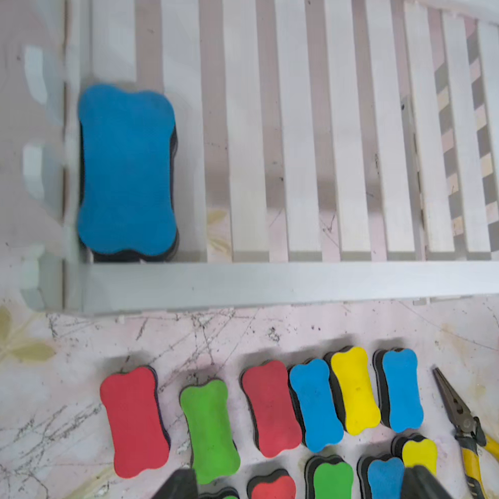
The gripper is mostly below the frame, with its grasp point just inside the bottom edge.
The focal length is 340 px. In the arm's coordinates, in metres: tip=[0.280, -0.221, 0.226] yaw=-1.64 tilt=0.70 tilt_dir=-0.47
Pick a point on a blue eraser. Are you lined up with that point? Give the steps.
Blue eraser: pixel (128, 170)
Spot straight below the gripper: (225, 401)
Error right in the image ≈ -0.059 m
Error up in the image ≈ 0.108 m
Image right, in the arm's axes = (cos(yaw), sin(yaw)) = (cos(-1.64), sin(-1.64)) = (-0.069, -0.998)
Image up, in the arm's axes = (-sin(yaw), cos(yaw)) = (0.998, -0.069)
Move = error right × image right + error up × image up = -0.059 × (-0.069, -0.998) + 0.108 × (0.998, -0.069) = (0.112, 0.051) m
Target = tip + move = (0.280, -0.221) + (0.112, 0.051) = (0.392, -0.170) m
Length of the move = √(0.112² + 0.051²) = 0.123 m
Lined up (within 0.02 m)? 0.123 ≥ 0.02, so no
